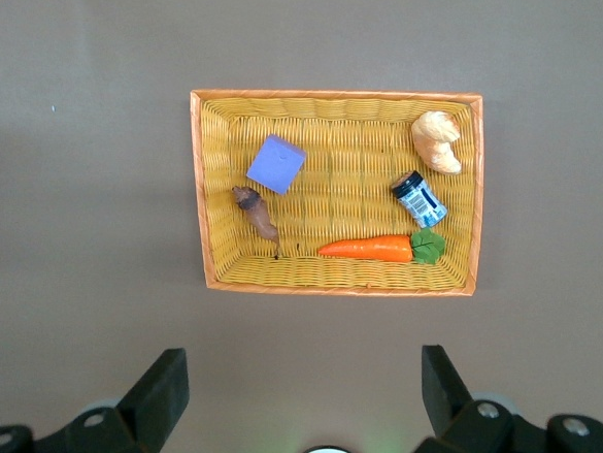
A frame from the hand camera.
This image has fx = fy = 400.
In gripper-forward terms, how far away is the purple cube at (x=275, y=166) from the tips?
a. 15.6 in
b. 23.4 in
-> a
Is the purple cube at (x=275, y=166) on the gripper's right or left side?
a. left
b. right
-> a
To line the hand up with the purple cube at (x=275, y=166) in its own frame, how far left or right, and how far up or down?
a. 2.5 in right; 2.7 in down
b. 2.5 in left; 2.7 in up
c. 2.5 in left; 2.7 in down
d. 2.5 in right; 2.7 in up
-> b
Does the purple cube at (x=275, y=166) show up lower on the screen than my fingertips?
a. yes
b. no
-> b
